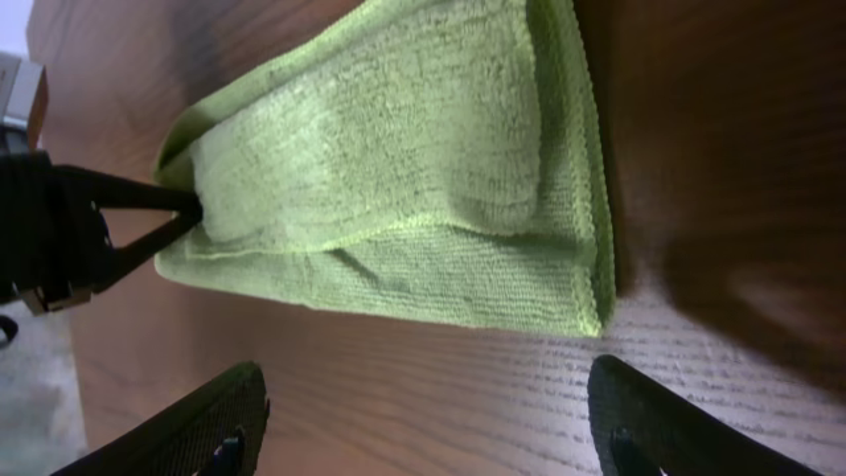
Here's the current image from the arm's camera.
The picture puts the lime-green cloth located at (x=389, y=163) at a depth of 5.7in.
The lateral move that lines the hand up with the lime-green cloth located at (x=389, y=163) is 0.4in to the left.
Aiming the end effector at the lime-green cloth located at (x=389, y=163) requires, in the camera image, a move up.
